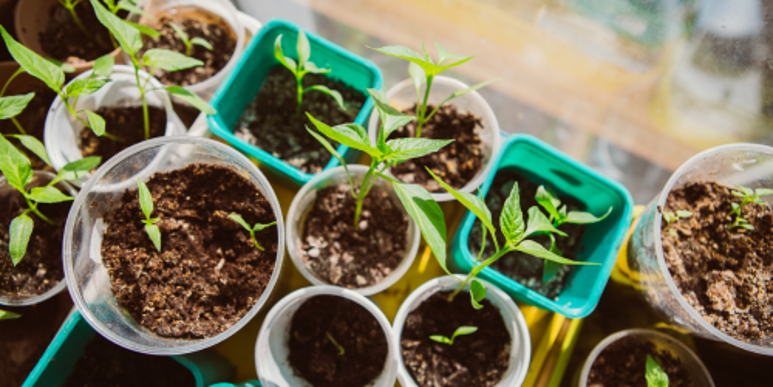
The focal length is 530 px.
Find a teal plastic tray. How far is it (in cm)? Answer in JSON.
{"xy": [591, 243], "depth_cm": 26.8}
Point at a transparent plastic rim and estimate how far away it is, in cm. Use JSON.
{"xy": [81, 203], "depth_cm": 21.1}
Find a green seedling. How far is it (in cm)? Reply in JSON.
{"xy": [429, 75], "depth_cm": 22.2}
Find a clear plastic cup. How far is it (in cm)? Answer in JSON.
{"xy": [95, 226], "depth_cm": 22.1}
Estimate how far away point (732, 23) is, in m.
0.298
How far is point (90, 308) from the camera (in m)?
0.208
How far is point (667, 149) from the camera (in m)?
0.335
